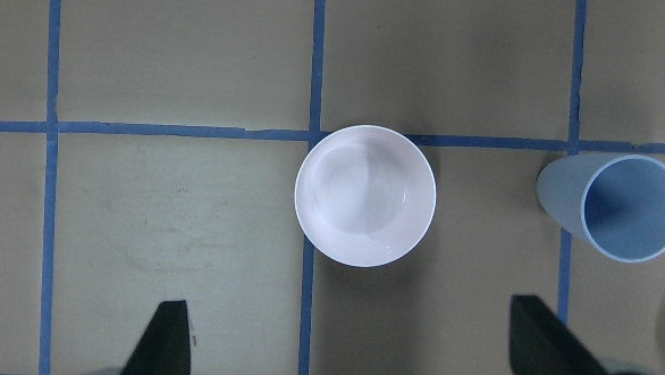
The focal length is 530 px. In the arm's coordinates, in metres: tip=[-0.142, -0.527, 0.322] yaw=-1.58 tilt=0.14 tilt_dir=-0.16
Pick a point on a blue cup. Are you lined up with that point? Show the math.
Blue cup: pixel (617, 210)
Spot straight below the gripper: (314, 191)
Gap right in the picture ≈ 0.255 m
Gap up in the picture ≈ -0.019 m
Picture right, in the arm's axes = (cos(yaw), sin(yaw)) = (cos(-1.58), sin(-1.58)) = (-0.009, -1.000)
Picture up, in the arm's axes = (-sin(yaw), cos(yaw)) = (1.000, -0.009)
Move = gap right · picture right + gap up · picture up = 0.255 · (-0.009, -1.000) + (-0.019) · (1.000, -0.009) = (-0.021, -0.255) m
Target = tip + move = (-0.142, -0.527) + (-0.021, -0.255) = (-0.163, -0.782) m
Length of the move = √((-0.021)² + (-0.255)²) = 0.256 m
Lined up (within 0.02 m)? 0.256 ≥ 0.02, so no
